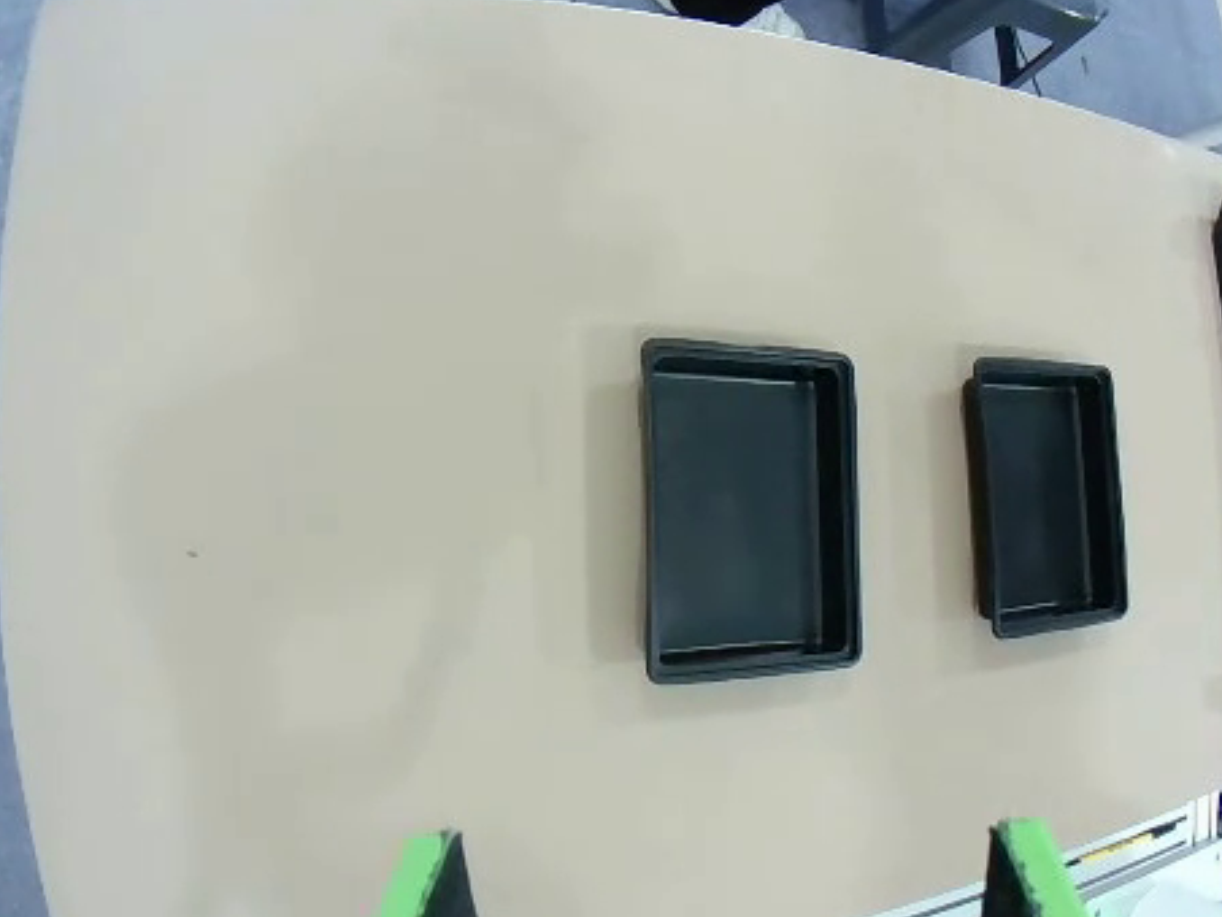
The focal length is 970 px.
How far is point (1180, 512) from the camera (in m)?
0.77
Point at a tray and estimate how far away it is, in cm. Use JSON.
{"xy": [747, 426], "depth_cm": 58.5}
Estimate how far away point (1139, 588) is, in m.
0.74
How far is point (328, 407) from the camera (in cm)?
47.7
